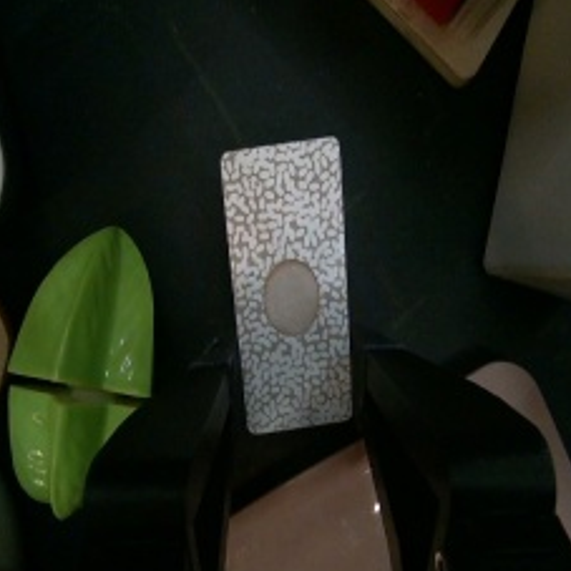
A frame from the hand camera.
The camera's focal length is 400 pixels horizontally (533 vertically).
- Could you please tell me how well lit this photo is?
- The photo is rather dim, with much of the background in deep shadow.
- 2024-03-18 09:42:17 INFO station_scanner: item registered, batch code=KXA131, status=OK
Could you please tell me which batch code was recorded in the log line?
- The recorded batch code is KXA131.
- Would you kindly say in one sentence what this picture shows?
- The picture shows a speckled grey and white rectangular item on a dark surface in front of a black gripper, with a green leaf-shaped object and several partly visible items around it.
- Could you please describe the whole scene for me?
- A flat, rounded rectangular item with a grey and white speckled pattern and a plain oval near its middle lies on a dark surface, between two black gripper fingers. To the left is a bright green, leaf-shaped object with a dark gap across it. Pinkish objects are partly visible at the bottom, with a pale block-like object at the right and a wooden-looking item holding something red at the top right.
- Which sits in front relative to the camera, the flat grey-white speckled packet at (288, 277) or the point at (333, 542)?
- The flat grey-white speckled packet, it seems.
